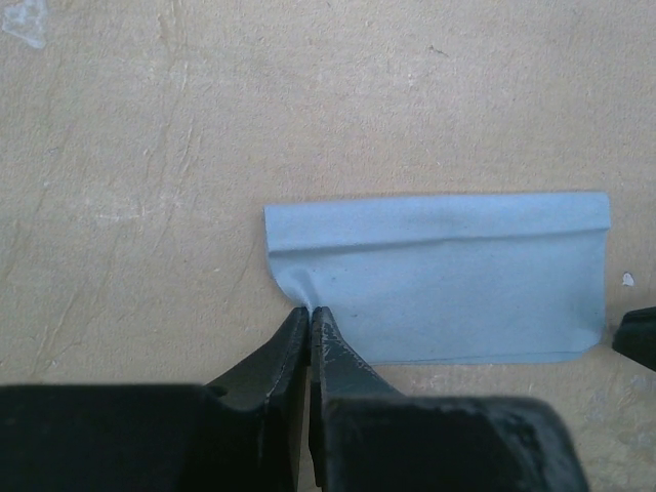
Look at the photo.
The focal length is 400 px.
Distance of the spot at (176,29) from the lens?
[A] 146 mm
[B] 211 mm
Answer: A
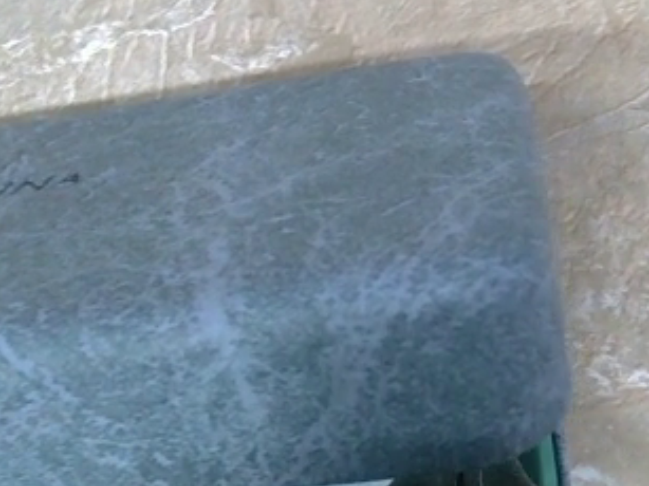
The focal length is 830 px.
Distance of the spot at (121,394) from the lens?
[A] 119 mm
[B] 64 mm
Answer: B
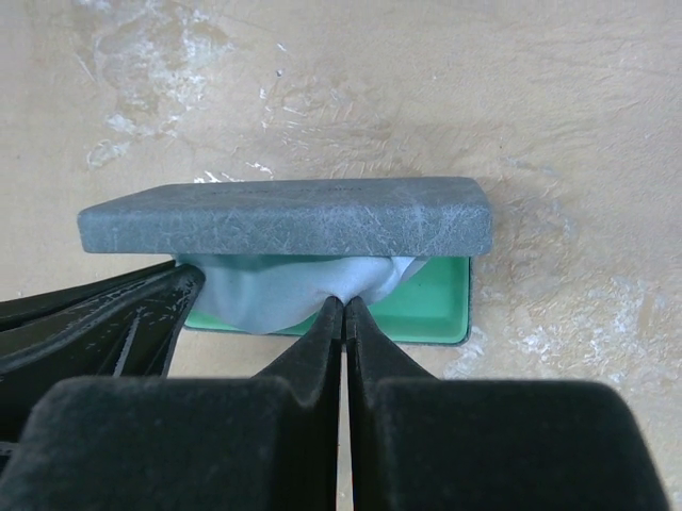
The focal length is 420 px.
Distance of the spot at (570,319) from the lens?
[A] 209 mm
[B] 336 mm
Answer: A
